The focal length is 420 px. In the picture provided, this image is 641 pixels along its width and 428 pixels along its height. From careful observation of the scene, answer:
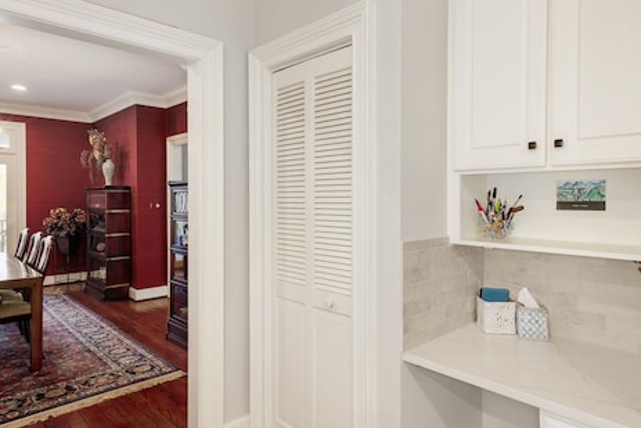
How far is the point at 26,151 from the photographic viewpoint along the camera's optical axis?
20.3 ft

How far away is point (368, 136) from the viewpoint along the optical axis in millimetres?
1711

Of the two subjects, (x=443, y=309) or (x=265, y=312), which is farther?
(x=265, y=312)

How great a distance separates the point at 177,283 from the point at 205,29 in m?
2.71

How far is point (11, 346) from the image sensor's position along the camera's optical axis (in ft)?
12.9

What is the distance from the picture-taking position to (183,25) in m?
2.05

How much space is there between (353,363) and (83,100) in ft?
18.5

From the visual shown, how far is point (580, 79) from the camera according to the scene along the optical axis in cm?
147

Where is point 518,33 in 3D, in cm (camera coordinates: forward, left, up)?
(161, -78, 71)

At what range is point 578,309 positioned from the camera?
1.80 meters

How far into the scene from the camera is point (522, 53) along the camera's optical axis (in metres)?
1.60

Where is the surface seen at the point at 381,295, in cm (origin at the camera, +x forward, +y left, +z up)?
(173, -25, -33)

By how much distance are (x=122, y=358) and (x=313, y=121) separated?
2876mm

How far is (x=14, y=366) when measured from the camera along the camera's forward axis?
3482mm

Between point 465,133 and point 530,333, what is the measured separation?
927 millimetres

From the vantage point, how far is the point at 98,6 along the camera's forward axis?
5.89 ft

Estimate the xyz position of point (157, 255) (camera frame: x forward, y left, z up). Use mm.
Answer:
(5833, 2242, -566)

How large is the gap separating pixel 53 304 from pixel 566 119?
19.8 feet

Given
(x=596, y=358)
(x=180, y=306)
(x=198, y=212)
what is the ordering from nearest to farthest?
(x=596, y=358)
(x=198, y=212)
(x=180, y=306)

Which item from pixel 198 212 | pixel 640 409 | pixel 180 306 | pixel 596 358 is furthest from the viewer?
pixel 180 306

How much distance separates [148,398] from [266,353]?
3.97 ft

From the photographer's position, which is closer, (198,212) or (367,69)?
(367,69)

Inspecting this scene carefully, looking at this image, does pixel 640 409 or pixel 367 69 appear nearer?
pixel 640 409
